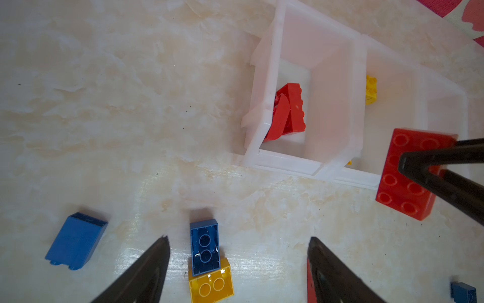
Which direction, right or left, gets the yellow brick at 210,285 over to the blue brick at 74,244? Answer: Left
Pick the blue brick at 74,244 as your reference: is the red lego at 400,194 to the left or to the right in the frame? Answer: Right
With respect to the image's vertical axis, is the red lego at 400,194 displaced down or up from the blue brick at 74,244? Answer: Up
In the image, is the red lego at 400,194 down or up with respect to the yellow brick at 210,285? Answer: Up
